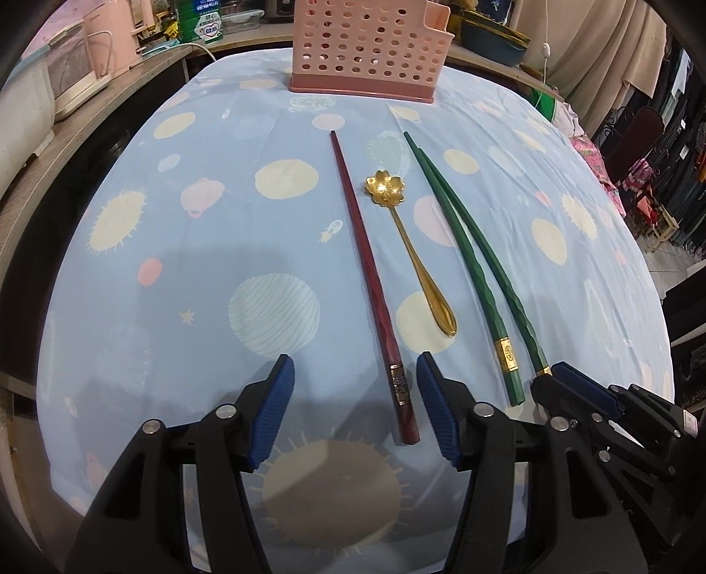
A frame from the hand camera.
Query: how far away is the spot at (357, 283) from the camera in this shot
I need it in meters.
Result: 0.148
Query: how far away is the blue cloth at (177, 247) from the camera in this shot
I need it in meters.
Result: 0.144
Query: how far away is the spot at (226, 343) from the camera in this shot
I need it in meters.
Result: 0.124
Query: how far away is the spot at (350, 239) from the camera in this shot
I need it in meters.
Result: 0.161
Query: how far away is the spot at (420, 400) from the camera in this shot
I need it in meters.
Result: 0.121
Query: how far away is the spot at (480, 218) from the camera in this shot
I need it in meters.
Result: 0.184
